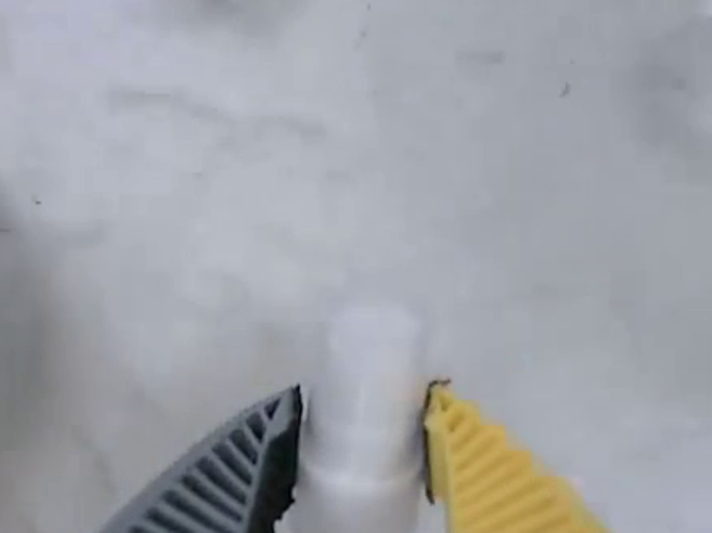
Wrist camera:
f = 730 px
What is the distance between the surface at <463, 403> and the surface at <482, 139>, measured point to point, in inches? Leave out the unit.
2.6
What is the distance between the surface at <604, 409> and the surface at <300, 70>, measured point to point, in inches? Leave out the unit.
4.2
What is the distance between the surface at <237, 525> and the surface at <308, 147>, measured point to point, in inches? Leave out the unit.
3.8
